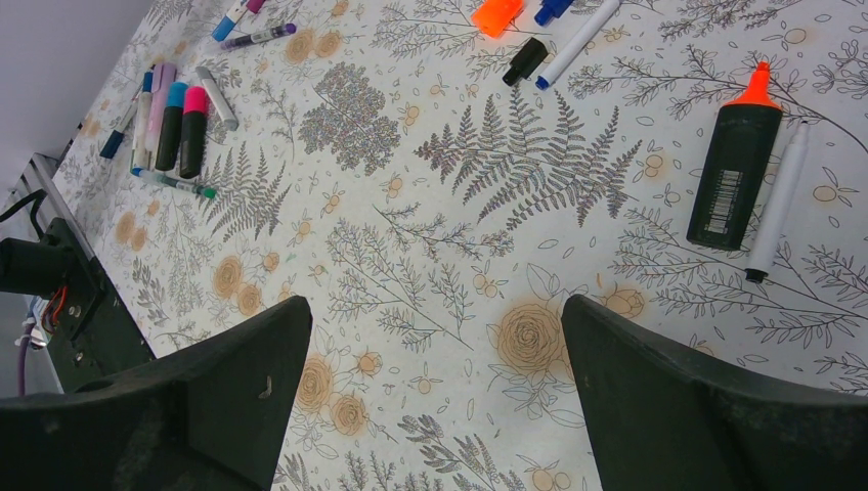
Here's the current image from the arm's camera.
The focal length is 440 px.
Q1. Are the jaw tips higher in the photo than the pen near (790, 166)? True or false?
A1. False.

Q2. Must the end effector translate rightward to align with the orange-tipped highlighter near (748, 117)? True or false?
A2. True

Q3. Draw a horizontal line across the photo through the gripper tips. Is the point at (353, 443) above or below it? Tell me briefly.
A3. The point at (353, 443) appears below the gripper tips in the photo.

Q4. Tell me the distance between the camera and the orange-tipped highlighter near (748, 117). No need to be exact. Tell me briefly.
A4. The camera is 0.22 metres from the orange-tipped highlighter near (748, 117).

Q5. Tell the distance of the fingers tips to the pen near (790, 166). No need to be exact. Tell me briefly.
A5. 0.20 metres in a straight line.

